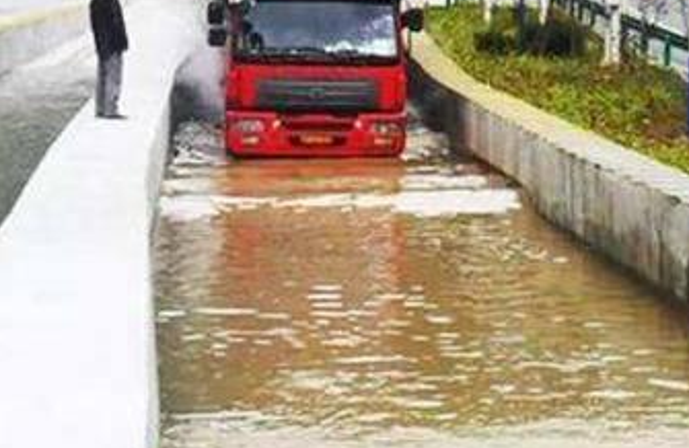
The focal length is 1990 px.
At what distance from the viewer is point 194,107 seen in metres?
31.2

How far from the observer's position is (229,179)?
22.5 m

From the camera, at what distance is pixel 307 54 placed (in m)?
23.2

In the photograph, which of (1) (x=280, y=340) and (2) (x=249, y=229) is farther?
(2) (x=249, y=229)

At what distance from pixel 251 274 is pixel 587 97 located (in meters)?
8.74

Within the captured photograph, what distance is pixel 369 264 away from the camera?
1666 centimetres

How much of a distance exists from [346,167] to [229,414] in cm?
1176

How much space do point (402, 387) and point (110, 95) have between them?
11051mm

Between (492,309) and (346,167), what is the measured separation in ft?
28.3

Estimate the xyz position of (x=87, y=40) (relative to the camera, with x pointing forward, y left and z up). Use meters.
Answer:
(49.31, 6.31, 4.53)

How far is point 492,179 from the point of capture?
22.1 m

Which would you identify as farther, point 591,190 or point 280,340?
point 591,190

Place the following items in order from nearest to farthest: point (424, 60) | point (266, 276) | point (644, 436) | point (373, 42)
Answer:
point (644, 436), point (266, 276), point (373, 42), point (424, 60)

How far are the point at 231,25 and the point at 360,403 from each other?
495 inches

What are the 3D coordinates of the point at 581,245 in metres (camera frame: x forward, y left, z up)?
(17.39, -2.07, -0.19)

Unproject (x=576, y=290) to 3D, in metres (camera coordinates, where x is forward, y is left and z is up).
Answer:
(15.35, -1.79, -0.52)

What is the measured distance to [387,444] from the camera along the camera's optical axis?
35.4 feet

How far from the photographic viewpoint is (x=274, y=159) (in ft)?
77.7

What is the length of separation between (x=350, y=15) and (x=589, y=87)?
11.9 ft

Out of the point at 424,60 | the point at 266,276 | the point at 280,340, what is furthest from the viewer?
the point at 424,60

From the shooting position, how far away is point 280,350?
524 inches

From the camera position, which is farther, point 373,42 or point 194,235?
point 373,42

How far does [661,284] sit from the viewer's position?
14.9 metres
